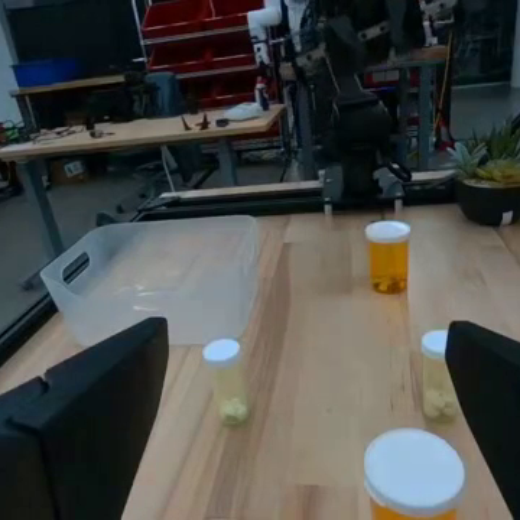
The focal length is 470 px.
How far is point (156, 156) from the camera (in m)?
4.493
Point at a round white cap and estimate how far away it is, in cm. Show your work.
Pixel: (389, 231)
Edge pixels: (366, 232), (409, 232)
Span in the image = 409 - 366 = 43 px
Real span: about 4.3 cm
Distance = focal length * real span / span in the image = 470 * 4.3 / 43 = 47.0 cm
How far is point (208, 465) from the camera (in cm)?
31.5
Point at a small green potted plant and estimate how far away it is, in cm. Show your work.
Pixel: (504, 187)
Edge pixels: (484, 134), (518, 219)
Span in the image = sqrt((518 - 484)^2 + (219 - 134)^2) = 92 px
Real span: about 12.2 cm
Distance = focal length * real span / span in the image = 470 * 12.2 / 92 = 62.3 cm
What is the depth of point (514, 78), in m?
4.473
